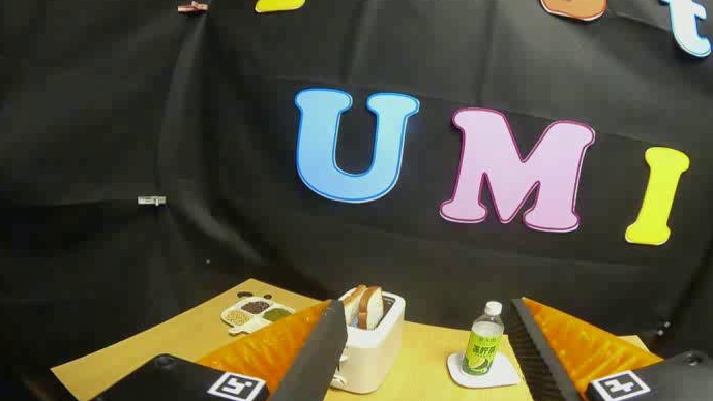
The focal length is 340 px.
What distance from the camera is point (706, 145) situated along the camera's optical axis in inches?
23.10

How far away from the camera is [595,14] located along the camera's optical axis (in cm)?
63.7

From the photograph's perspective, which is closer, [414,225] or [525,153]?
[525,153]

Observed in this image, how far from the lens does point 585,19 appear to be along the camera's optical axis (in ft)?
2.14

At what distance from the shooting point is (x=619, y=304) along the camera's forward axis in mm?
781

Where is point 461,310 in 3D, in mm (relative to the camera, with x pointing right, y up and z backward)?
(293, -384, -930)

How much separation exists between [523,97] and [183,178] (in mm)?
1169

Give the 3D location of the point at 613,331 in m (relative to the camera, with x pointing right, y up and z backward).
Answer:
(0.805, -0.539, -0.810)

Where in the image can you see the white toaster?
[373,349]

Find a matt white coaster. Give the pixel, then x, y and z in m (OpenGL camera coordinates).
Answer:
[496, 376], at (0.275, -0.457, -0.607)

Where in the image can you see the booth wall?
[75,95]

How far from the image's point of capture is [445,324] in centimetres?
95.7

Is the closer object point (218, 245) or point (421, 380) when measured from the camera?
point (421, 380)

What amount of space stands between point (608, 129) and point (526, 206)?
0.34 meters

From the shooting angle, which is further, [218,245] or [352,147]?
[218,245]

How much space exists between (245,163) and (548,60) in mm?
976

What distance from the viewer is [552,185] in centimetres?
77.3

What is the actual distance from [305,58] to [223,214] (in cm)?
66.6

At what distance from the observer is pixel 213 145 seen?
1.10 metres

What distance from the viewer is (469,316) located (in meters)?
0.93
